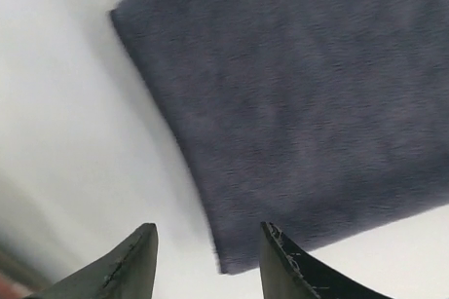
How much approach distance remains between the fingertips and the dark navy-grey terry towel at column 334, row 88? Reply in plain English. 90 mm or so.
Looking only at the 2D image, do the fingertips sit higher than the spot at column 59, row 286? Yes.
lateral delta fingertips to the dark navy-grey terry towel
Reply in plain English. Around 69 mm to the right.
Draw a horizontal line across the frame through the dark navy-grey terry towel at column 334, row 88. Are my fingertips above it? No.
